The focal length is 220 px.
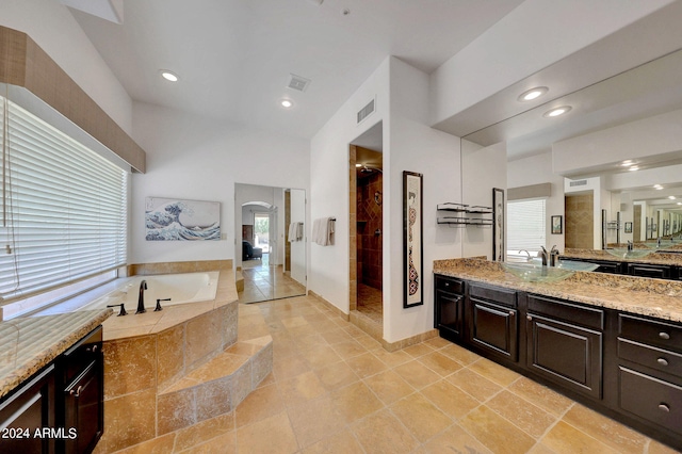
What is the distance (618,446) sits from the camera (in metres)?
1.33

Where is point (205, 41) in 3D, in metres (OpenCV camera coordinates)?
(-1.31, -1.79, 2.16)

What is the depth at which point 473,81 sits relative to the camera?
213 cm

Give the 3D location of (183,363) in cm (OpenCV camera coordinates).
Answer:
(-110, 96, 158)

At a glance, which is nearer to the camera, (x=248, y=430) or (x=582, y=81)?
(x=248, y=430)

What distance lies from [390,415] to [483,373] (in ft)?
3.35

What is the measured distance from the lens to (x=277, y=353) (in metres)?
2.32

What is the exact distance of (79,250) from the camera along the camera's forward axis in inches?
85.3

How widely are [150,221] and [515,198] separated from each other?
4.66 m

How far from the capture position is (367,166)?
411cm

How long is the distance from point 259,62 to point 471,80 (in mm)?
2193

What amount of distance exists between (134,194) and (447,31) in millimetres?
4232

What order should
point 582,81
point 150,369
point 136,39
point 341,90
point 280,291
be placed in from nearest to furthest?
point 150,369, point 582,81, point 136,39, point 341,90, point 280,291

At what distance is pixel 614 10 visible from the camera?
138 centimetres

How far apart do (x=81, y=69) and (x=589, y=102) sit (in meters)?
4.46

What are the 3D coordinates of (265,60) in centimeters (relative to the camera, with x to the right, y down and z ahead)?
(-81, -179, 241)

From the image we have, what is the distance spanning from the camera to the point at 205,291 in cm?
236

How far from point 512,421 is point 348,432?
1.10 meters

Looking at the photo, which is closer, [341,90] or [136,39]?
[136,39]

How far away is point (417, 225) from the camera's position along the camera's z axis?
2488mm

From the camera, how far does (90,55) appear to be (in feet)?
7.00

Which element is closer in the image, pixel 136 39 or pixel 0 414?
pixel 0 414

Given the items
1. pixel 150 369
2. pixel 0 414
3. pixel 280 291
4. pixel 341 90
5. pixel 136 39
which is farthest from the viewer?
pixel 280 291
